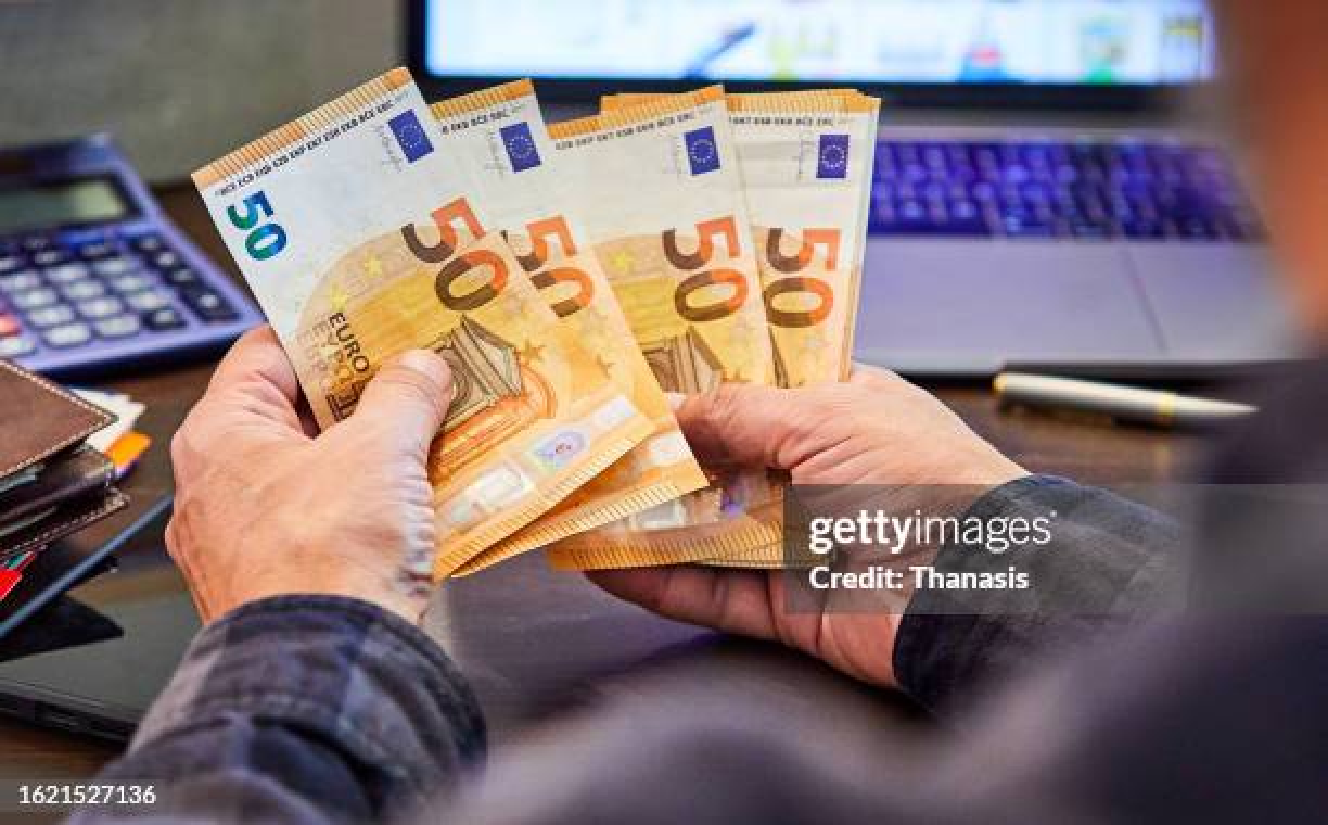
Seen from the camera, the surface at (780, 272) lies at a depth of 1093 millimeters.
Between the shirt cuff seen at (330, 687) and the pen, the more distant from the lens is the pen.
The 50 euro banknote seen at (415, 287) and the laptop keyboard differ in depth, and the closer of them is the 50 euro banknote.
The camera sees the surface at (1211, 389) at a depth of 1214 millimeters.
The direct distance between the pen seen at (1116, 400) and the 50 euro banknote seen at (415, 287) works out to 307 millimeters.
